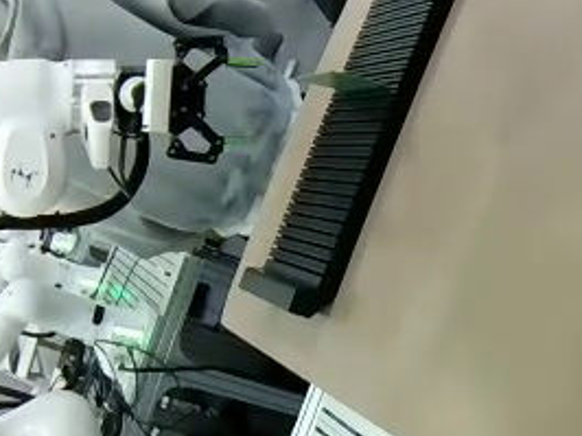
- Distance between the spot at (44, 310) and the spot at (322, 253) please
Use millimetres. Reply in plain English.
- The distance is about 1292 mm.
- Distance between the spot at (427, 288) and the spot at (119, 161) please
Use millimetres. Reply in plain English.
- The distance is about 396 mm.
- Distance between the spot at (42, 189) and the spot at (147, 296) please
Use millimetres. Reply in plain English.
- The distance is about 1342 mm.
- Work out how far the spot at (147, 296) is from the camera's viewpoint. Use millimetres. Reply in plain English.
- I'd estimate 2193 mm.
- Estimate depth: the spot at (427, 288). Use millimetres. Reply in plain English.
- Depth: 724 mm.
